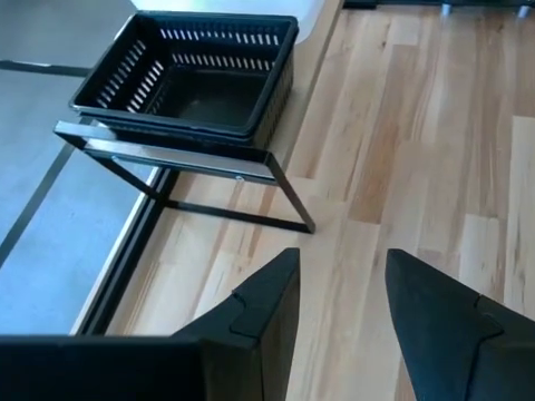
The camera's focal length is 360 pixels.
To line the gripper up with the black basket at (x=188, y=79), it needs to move 132 millimetres to the left.
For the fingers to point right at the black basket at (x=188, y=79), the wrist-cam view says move up.
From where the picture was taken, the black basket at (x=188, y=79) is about 339 millimetres away.
